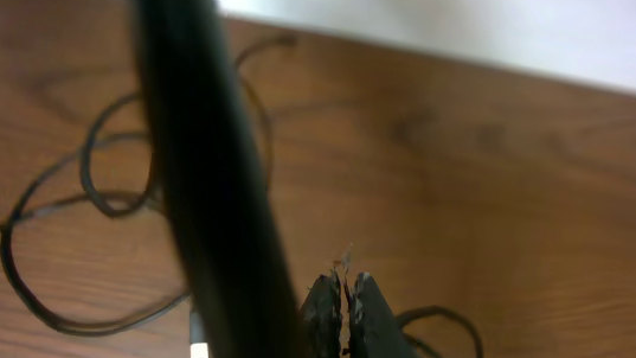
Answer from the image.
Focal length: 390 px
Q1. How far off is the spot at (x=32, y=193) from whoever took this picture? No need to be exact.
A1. 33 centimeters

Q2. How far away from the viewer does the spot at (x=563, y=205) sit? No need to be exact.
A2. 38 centimeters

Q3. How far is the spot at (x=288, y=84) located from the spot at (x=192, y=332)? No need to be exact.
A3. 24 centimeters

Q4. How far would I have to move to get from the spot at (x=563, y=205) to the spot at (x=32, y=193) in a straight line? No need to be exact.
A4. 50 centimeters

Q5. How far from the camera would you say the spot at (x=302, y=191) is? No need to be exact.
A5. 36 centimeters

